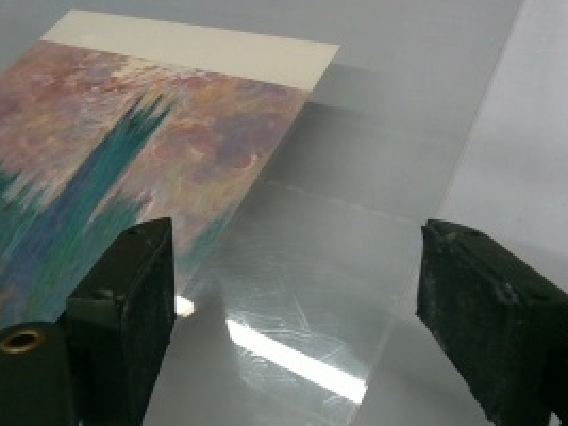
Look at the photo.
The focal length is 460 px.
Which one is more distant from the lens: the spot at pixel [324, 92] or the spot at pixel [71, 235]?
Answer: the spot at pixel [324, 92]
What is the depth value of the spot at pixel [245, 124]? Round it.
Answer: 14 cm
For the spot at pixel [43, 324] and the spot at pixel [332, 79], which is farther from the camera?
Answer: the spot at pixel [332, 79]
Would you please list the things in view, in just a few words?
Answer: Painting print, clear plastic sheet, gripper jaws, grey surface
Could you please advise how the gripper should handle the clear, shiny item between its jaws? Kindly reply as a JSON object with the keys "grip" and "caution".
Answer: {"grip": "Hold it gently by an edge", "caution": "Avoid bending it or dragging the jaws across its surface, as it could get more scratches"}
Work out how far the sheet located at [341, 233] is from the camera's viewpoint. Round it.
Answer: 15 cm
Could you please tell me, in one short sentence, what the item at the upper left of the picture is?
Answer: It is a print of a painting with a pale border.
